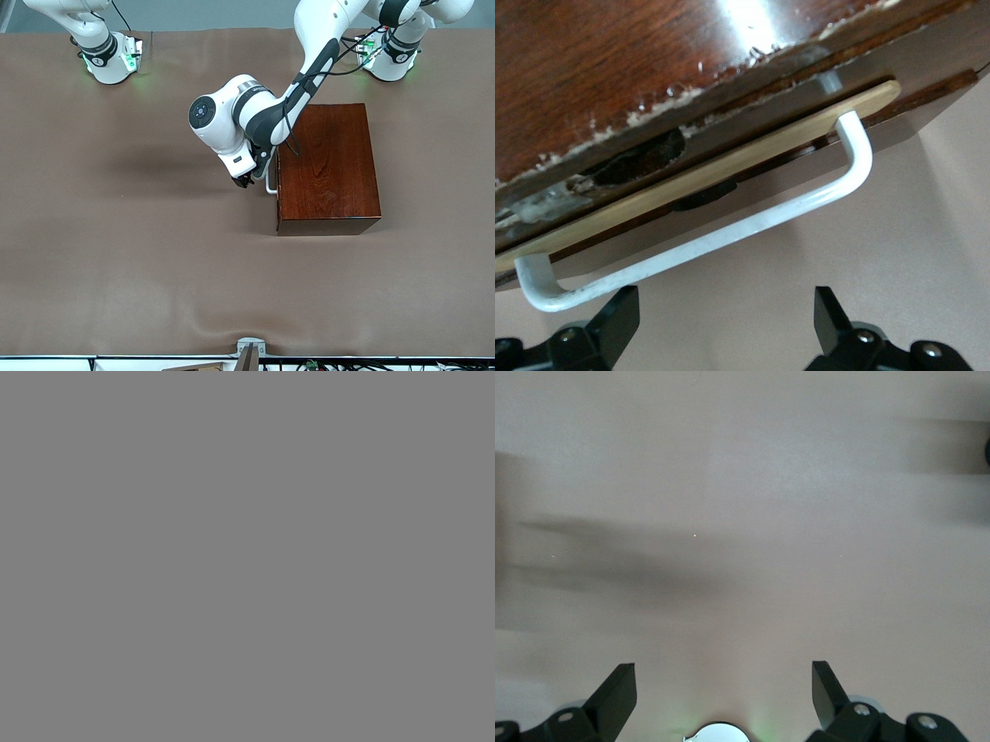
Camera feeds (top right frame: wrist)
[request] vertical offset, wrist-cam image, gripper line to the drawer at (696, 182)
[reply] I'd say 6.7 centimetres up.
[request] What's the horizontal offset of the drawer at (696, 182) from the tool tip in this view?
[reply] Just about 1.1 centimetres left.
